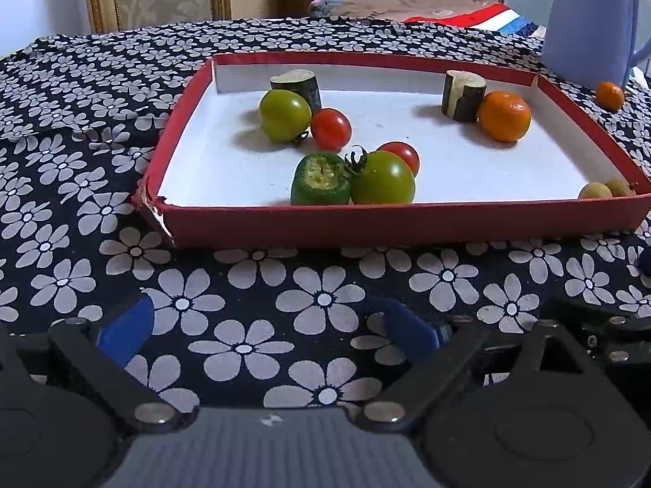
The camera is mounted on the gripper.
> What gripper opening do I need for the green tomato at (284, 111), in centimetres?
Around 3.4 centimetres, I'd say.
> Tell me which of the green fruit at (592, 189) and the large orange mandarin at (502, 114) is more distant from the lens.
Farther: the large orange mandarin
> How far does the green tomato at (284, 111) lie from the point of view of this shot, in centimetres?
Maybe 24.8 centimetres.
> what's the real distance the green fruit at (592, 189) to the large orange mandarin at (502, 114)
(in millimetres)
Somewhere around 92 millimetres.
